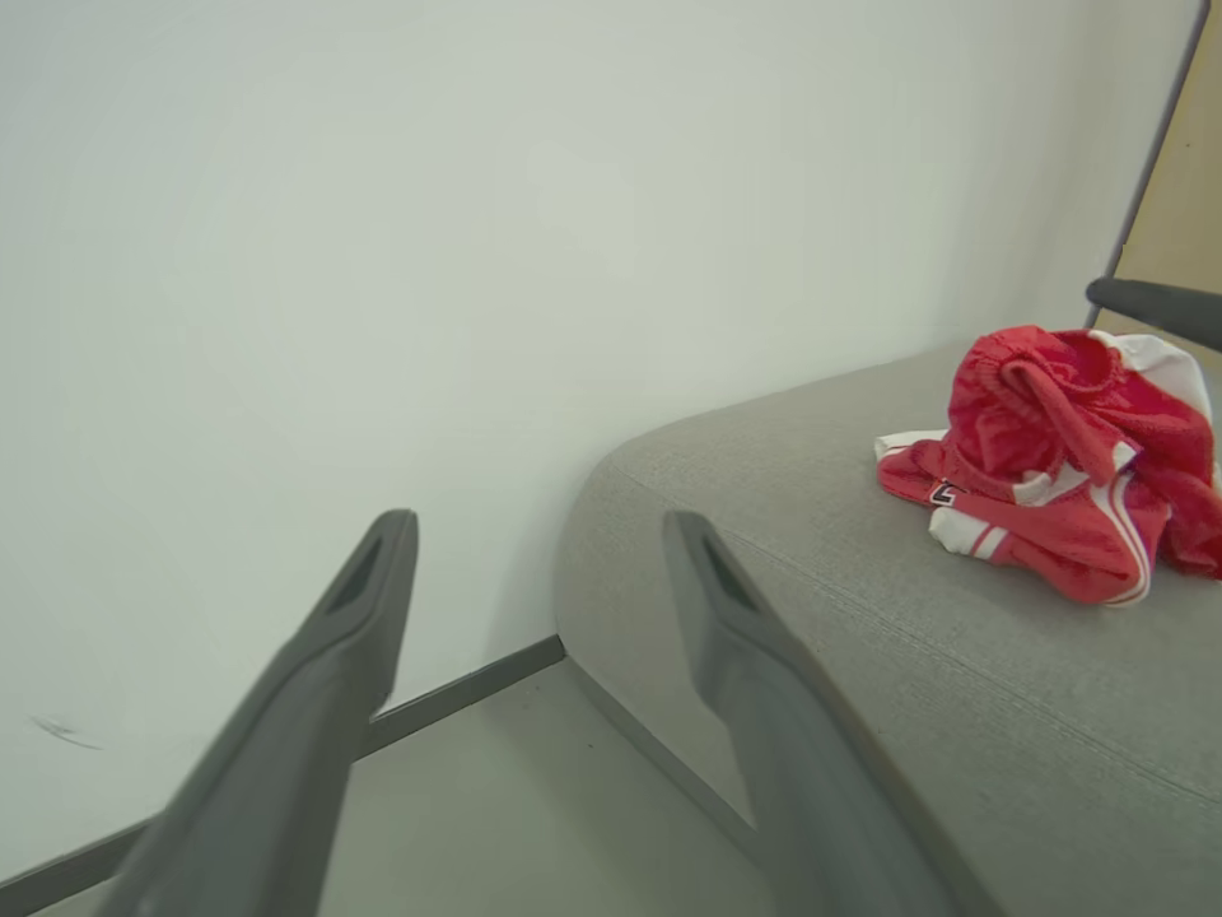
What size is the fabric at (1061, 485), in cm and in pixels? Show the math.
Real size ≈ 15.9 cm
Edges: (1022, 327), (1091, 602)
Size in pixels = sqrt((1091 - 1022)^2 + (602 - 327)^2) = 284 px
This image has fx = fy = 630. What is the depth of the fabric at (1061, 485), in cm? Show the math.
Depth = focal length * real size / size in pixels = 630 * 15.9 / 284 = 35.3 cm
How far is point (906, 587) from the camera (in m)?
0.392
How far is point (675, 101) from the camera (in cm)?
54.0
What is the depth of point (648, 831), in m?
0.578
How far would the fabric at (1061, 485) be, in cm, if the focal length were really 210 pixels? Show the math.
Depth = focal length * real size / size in pixels = 210 * 15.9 / 284 = 11.8 cm
